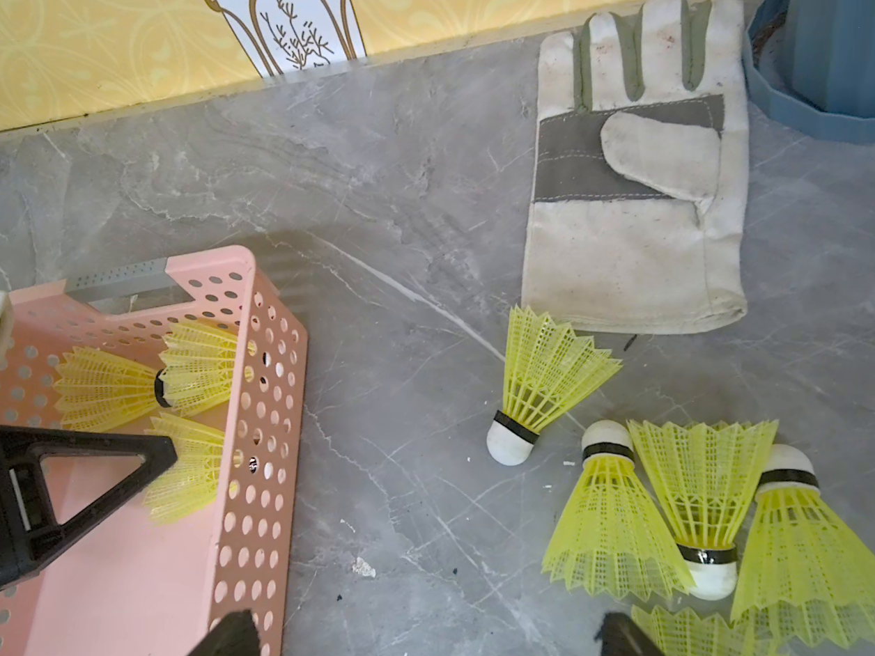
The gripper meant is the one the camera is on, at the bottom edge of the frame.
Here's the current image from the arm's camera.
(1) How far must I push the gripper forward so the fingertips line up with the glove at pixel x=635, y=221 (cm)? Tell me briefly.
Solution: 25.6 cm in the pointing direction.
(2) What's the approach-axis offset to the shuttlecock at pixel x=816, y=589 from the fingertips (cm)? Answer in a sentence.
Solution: The shuttlecock at pixel x=816, y=589 is 6.7 cm ahead.
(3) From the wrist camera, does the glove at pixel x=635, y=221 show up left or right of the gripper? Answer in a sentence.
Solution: For the glove at pixel x=635, y=221, it's right.
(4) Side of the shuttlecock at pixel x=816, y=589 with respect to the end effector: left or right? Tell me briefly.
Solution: My answer: right.
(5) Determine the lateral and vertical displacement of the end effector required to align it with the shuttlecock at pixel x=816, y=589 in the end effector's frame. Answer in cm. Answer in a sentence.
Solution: It's 15.4 cm right and 6.4 cm down.
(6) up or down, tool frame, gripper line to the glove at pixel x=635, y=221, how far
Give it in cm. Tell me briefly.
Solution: Target offset 3.2 cm up.
